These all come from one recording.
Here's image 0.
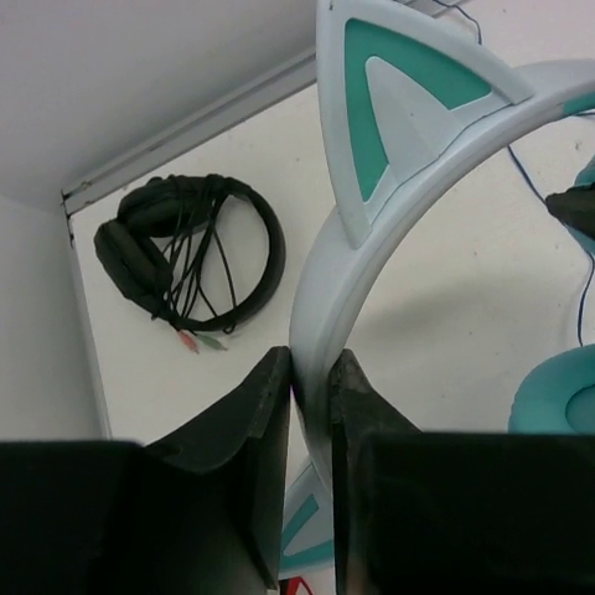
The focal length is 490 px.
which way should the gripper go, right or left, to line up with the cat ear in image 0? right
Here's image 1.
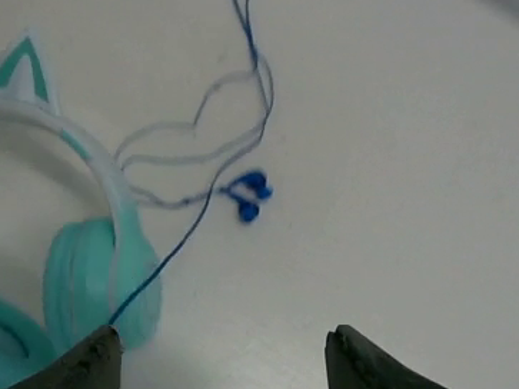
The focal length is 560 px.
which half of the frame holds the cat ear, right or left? left
